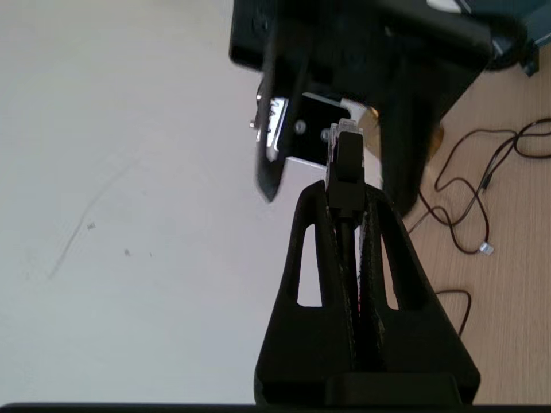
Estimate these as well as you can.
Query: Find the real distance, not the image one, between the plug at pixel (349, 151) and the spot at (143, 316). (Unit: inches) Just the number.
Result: 15.6
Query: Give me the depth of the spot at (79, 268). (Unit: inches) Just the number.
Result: 16.9
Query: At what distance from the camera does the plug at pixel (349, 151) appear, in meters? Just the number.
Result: 0.117
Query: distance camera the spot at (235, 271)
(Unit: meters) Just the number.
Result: 0.508
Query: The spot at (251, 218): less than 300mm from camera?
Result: no
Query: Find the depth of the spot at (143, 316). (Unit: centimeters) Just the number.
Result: 44.2
